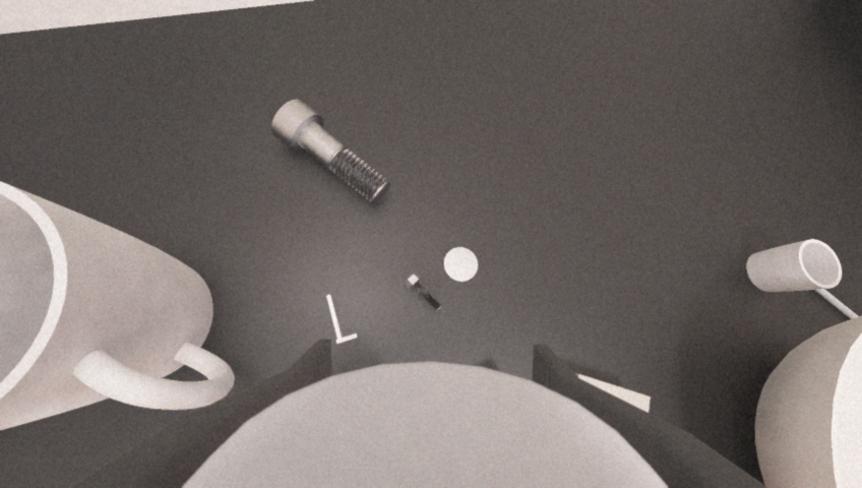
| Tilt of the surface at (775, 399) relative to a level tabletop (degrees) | 60 |
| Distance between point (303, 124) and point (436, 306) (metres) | 0.149 |
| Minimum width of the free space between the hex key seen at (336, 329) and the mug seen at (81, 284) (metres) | 0.058 |
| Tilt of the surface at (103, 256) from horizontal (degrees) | 90 |
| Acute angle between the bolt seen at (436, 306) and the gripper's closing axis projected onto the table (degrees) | 44 |
